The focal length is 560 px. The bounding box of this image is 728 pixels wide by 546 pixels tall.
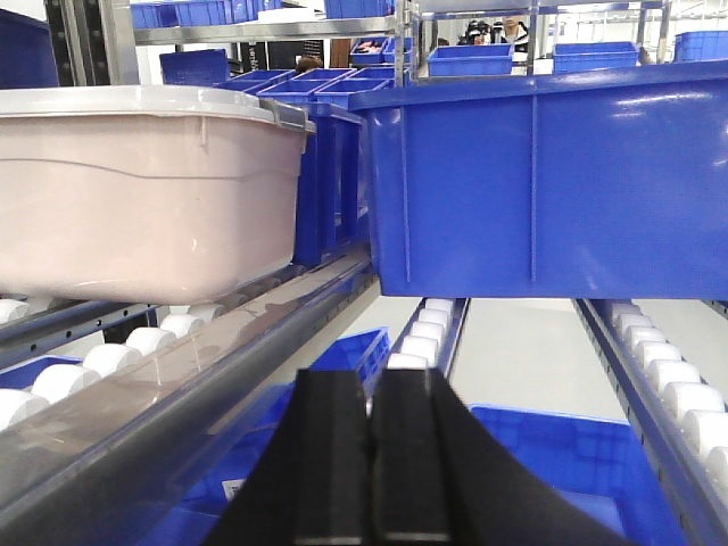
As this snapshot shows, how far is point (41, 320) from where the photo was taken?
1.432ft

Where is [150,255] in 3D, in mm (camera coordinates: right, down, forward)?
(-150, 0, 394)

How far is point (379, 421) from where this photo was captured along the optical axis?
96mm

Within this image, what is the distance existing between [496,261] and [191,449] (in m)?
0.298

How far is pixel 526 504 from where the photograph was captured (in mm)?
73

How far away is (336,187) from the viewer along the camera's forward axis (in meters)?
0.622

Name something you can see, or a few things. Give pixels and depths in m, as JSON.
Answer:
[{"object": "large blue bin", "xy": [546, 183], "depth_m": 0.429}, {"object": "white bin", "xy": [138, 193], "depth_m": 0.382}]

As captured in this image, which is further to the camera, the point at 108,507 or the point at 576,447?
the point at 576,447

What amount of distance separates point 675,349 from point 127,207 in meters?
0.366

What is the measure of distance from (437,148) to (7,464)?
34.8cm

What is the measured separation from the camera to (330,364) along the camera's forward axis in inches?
43.61

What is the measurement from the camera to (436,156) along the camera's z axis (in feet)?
1.452

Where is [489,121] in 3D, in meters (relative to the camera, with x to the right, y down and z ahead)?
(0.092, -0.100, 0.427)

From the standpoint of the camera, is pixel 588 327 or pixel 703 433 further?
pixel 588 327

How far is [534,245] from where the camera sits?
0.440 meters

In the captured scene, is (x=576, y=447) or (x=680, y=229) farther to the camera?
(x=576, y=447)

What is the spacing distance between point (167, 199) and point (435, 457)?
33.3 cm

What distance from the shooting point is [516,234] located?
444 millimetres
